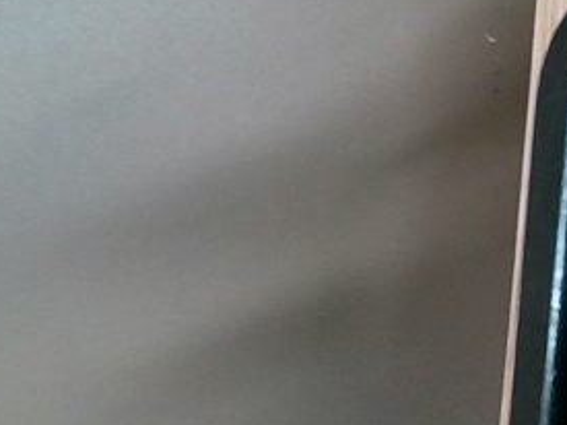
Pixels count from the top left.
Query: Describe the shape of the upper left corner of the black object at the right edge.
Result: It is rounded, curving smoothly into a long side.
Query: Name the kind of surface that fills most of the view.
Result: a plain, flat grey surface
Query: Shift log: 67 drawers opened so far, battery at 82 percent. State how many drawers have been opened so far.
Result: 67 drawers
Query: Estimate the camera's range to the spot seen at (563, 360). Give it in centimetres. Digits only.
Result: 9.9
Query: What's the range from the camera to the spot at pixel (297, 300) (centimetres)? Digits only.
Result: 37.1
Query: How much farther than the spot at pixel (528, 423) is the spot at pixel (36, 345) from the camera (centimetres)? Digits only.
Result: 25.9
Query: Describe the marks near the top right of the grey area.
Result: a small pale fleck and tiny dark specks
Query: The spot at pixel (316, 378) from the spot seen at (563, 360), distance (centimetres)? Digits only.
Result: 28.9
